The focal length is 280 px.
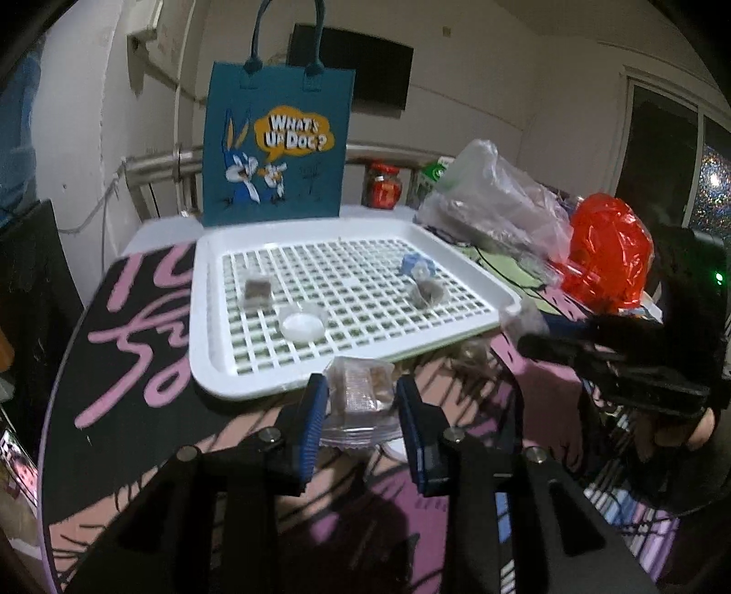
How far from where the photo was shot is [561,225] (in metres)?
0.376

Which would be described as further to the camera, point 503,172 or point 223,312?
point 503,172

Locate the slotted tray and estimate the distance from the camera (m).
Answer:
(457, 333), 0.211 m

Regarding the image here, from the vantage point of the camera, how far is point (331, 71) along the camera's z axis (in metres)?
0.361

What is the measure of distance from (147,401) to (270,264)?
0.669 ft

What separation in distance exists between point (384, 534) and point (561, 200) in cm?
86.5

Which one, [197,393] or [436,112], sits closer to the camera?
[197,393]

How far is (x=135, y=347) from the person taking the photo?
0.618 feet

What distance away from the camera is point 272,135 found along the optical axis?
0.399 metres

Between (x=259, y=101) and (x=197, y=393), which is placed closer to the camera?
(x=197, y=393)

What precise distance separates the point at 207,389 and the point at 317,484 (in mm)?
84

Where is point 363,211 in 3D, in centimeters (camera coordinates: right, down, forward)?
(0.4, -20.9, 58.1)

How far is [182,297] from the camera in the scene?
0.835 ft

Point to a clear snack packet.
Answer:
(360,392)

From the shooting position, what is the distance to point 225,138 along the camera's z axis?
0.361 metres

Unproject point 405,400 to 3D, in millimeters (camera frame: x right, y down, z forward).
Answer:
(16, 34, 100)

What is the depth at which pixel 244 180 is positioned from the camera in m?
0.419

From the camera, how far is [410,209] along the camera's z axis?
660 mm

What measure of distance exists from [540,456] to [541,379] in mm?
209
